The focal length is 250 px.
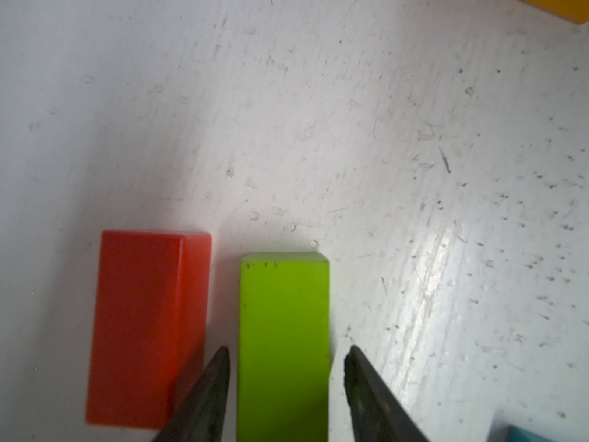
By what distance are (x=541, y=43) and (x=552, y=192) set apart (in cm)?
6.3

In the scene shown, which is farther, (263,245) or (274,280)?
(263,245)

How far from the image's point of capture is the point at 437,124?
11.2 cm

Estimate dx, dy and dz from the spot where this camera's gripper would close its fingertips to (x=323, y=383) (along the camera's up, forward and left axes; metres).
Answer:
(0.001, -0.017, -0.012)

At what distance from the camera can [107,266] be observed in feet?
0.265

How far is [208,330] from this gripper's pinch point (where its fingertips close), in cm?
3.7

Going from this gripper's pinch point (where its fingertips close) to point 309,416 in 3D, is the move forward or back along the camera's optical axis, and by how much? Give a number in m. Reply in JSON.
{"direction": "back", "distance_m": 0.017}

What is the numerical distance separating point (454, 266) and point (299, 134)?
0.283ft

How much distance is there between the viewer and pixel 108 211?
111 millimetres

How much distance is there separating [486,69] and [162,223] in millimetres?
159

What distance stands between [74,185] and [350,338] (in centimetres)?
14.1

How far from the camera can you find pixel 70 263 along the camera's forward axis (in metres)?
0.110

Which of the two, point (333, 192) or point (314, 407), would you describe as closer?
point (314, 407)

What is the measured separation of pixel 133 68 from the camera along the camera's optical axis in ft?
0.371

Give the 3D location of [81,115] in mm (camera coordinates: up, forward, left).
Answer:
(46, 112, 100)

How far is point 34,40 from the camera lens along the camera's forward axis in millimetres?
114

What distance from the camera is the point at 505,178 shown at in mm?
111

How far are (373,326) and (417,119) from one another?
87 millimetres

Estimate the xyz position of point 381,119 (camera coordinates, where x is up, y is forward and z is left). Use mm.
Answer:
(43, 112, -39)

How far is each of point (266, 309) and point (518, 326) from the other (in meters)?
0.109

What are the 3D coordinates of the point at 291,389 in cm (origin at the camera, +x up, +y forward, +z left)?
(-4.9, 7.9, 0.1)

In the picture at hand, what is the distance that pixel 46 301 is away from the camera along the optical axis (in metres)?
0.109

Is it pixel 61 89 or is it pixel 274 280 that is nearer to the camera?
pixel 274 280

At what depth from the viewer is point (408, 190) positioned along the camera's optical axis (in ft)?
0.363

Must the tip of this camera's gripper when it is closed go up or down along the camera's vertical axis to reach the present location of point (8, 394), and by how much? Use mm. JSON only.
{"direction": "down", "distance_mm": 24}
